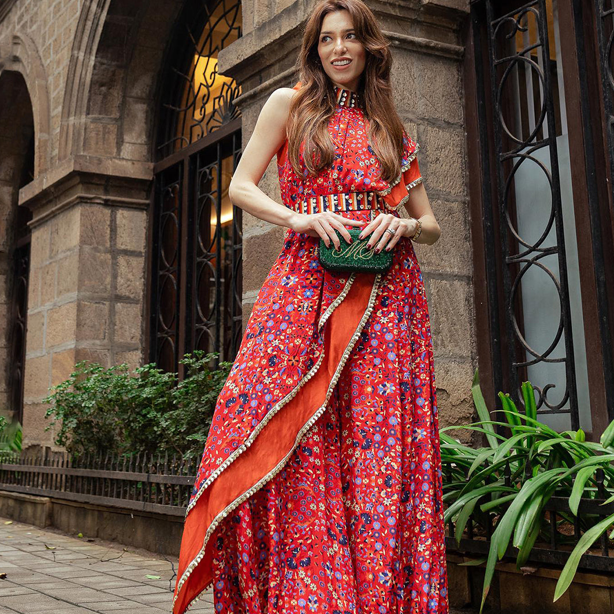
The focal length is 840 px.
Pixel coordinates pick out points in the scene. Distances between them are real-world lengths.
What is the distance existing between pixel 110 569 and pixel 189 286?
319cm

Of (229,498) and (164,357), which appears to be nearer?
(229,498)

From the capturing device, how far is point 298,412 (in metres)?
2.25

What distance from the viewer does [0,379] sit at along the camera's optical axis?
34.9 ft

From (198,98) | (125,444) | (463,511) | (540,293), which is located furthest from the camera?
(198,98)

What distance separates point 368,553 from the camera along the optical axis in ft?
7.19

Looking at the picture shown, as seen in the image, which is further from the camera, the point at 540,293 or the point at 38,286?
the point at 38,286

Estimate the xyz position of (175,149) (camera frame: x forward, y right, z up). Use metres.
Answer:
(7.74, -1.21, 1.45)

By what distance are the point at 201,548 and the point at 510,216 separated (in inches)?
113

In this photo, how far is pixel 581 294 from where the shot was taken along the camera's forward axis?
398cm

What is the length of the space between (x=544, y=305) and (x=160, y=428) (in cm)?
259

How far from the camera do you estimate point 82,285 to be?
292 inches

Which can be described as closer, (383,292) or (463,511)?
(383,292)

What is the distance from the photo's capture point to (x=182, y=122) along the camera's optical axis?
770cm

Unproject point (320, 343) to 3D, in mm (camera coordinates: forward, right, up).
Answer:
(2309, 36, -100)

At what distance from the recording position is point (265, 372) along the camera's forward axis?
227 centimetres

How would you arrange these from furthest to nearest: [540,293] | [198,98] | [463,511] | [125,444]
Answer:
[198,98] → [125,444] → [540,293] → [463,511]

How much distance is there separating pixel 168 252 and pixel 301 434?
5.74 m

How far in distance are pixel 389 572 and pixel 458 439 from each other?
2078mm

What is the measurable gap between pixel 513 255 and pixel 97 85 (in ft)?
15.8

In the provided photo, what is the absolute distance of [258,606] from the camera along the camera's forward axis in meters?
2.17

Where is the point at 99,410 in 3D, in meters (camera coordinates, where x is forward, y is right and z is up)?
(6.10, -1.51, -0.75)

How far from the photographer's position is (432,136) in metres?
4.47
